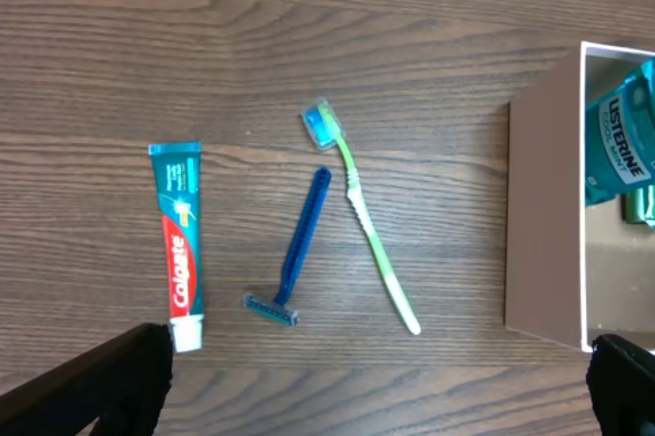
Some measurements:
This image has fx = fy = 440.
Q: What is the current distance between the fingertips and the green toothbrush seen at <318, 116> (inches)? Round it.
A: 10 in
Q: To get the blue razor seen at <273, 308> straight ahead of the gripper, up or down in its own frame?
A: Down
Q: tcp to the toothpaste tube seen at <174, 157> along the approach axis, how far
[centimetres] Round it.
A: 22 cm
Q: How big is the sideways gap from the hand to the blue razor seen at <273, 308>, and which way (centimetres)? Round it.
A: Left by 7 cm
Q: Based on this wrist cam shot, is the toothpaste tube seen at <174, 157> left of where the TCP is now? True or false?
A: True
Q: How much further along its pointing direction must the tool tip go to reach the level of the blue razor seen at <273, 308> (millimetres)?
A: 171 mm
